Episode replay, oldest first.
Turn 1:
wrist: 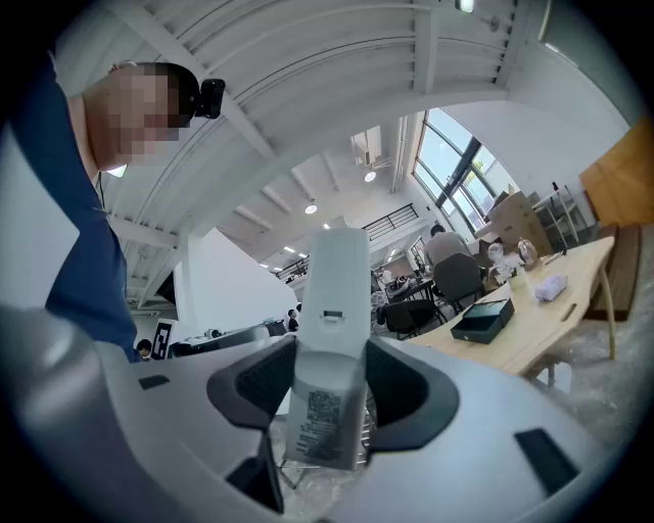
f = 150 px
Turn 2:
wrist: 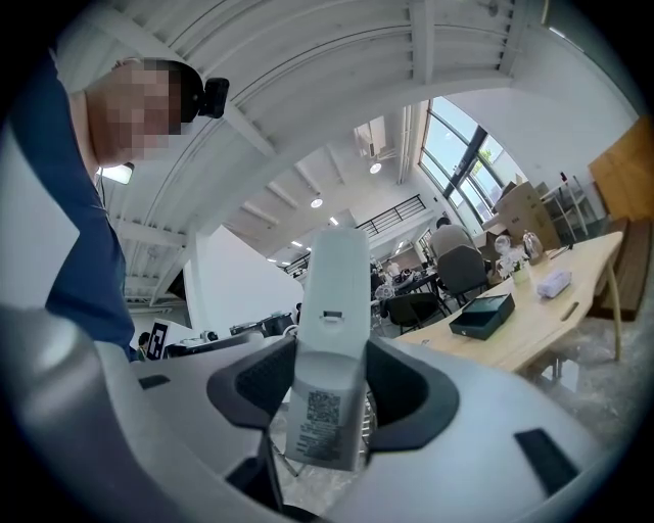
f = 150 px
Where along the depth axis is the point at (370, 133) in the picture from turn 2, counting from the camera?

14.2 ft

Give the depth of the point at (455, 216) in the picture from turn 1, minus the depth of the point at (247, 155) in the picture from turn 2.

9.9 ft

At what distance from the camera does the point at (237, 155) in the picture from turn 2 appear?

4.4 ft

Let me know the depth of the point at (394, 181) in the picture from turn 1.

21.1 ft

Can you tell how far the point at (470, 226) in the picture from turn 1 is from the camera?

12.6 ft

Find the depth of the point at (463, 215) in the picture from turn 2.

14.1 ft

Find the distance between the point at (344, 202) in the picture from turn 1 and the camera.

24.3 ft

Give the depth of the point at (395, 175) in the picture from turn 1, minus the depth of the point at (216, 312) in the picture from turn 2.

14.5 ft

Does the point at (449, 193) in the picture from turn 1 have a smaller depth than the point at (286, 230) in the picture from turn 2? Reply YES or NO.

YES

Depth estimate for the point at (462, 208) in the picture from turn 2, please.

13.8 ft

